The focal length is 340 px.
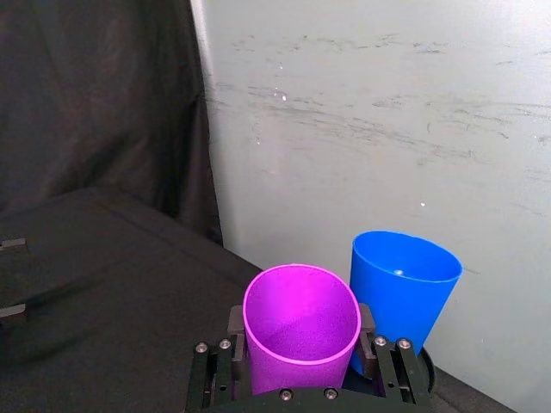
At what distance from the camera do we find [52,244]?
1.796ft

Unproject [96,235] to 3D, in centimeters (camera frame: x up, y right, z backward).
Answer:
(-4.8, -30.2, -57.2)

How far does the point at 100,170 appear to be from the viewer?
29.95 inches

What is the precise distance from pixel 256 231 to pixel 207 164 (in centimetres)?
22.1

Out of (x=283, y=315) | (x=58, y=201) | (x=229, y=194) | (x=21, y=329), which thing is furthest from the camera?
(x=229, y=194)

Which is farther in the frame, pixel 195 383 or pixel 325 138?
pixel 325 138

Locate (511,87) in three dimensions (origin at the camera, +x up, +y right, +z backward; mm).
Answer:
(151, 299, -424)

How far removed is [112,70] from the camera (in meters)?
0.71

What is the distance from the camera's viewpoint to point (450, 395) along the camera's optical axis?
30.6 centimetres

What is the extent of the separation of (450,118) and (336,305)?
1.416ft

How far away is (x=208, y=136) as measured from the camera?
0.88 metres

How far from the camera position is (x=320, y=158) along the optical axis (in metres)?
0.69

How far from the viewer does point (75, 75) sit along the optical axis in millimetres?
673

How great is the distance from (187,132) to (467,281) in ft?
2.25

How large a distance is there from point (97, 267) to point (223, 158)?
502mm

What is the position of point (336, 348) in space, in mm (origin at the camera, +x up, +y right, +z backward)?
(-70, 30, -166)

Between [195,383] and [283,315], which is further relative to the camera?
[283,315]

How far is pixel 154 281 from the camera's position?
46.1cm

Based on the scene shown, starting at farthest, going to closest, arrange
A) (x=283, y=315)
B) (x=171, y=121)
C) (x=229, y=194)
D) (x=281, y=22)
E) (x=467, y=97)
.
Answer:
(x=229, y=194) > (x=171, y=121) > (x=281, y=22) > (x=467, y=97) > (x=283, y=315)

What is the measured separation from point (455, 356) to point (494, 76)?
19.23 inches

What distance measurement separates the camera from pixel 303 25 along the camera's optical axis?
60.7 centimetres

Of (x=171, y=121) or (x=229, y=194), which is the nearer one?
(x=171, y=121)

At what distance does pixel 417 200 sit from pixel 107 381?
504mm
